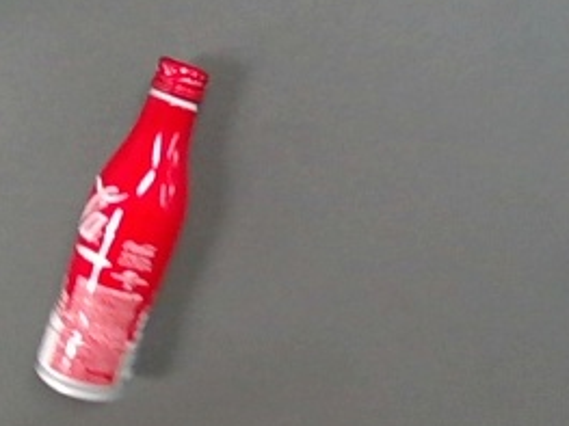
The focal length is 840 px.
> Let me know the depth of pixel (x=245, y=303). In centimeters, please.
~48.2 cm
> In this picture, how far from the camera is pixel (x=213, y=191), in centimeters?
~47.5 cm
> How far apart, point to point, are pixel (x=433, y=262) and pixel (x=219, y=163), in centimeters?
~13.5 cm
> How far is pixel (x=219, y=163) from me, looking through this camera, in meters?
~0.473 m
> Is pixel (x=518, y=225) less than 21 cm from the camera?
no
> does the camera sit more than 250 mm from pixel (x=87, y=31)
yes
